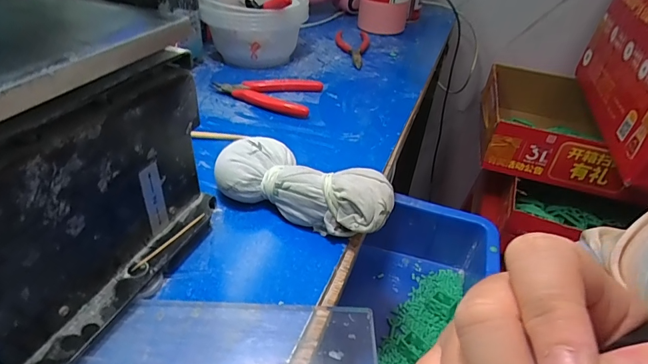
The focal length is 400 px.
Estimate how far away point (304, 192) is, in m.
0.28
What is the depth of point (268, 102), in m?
0.45
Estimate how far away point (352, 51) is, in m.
0.59
